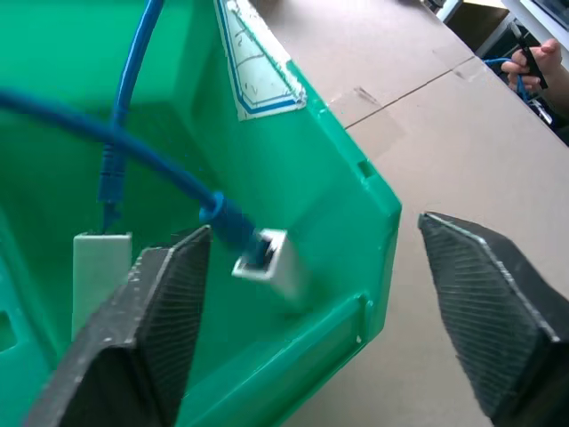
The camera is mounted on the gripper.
the point at (457, 277) range from camera (cm) ... 8.2
the point at (203, 199) range from camera (cm) ... 11.4
the point at (396, 28) range from camera (cm) ... 41.8
the point at (355, 319) range from camera (cm) ... 13.9
the point at (370, 43) range from camera (cm) ... 37.0
the point at (353, 88) range from camera (cm) ... 31.1
the point at (372, 79) camera distance (cm) ... 33.3
Euclidean distance the point at (370, 43) to the point at (203, 199) (cm) ... 33.2
